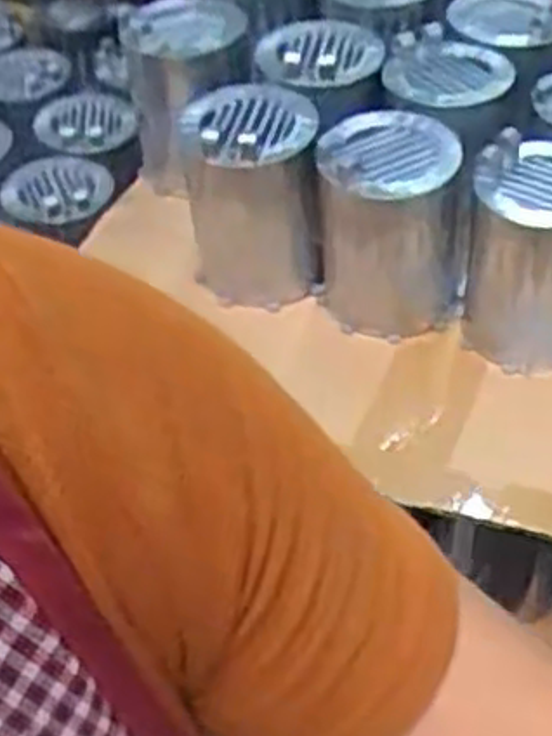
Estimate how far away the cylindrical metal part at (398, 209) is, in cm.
70.2
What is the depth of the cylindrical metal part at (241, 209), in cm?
71.0
